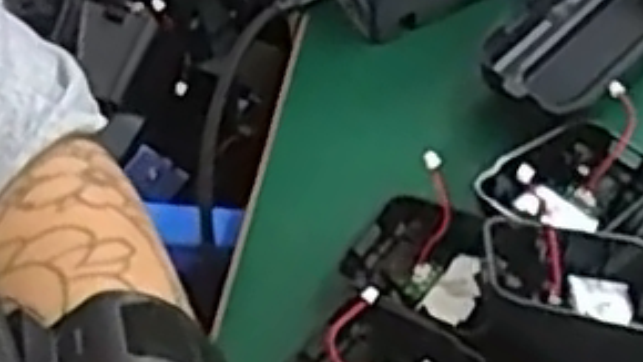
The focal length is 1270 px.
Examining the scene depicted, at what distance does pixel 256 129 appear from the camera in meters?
0.609

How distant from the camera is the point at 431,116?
52.5 centimetres

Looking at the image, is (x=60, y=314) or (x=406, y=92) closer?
(x=60, y=314)

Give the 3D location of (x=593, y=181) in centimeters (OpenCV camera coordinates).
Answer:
(10.1, 0.0, 47.5)

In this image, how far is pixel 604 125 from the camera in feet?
1.568

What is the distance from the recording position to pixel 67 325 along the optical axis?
32.5 cm

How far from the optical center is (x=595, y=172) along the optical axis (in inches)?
18.72

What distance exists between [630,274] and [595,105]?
0.291 feet

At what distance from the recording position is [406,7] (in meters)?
0.524

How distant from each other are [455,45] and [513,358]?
7.05 inches

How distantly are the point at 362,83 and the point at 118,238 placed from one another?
19.9 cm

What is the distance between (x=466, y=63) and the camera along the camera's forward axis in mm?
535

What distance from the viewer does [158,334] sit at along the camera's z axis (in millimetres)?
318

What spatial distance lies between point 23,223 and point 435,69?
228 millimetres

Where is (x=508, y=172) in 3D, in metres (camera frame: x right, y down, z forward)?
(0.067, -0.003, 0.453)

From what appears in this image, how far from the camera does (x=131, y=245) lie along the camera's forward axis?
0.361 m

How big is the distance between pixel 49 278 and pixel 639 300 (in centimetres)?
18.4

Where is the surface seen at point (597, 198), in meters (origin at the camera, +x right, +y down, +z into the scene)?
(0.103, 0.007, 0.474)

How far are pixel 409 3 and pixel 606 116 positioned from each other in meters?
0.096
